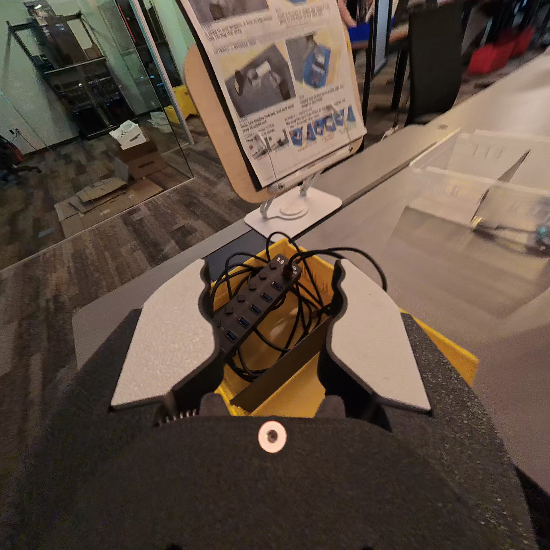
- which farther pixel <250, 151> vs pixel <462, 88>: Pixel <462, 88>.
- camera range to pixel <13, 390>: 4.0 ft.
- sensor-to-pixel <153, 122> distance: 14.5 ft.
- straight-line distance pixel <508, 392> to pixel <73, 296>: 7.2 ft.
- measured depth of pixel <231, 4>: 1.1 ft.
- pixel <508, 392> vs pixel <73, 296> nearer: Pixel <508, 392>.
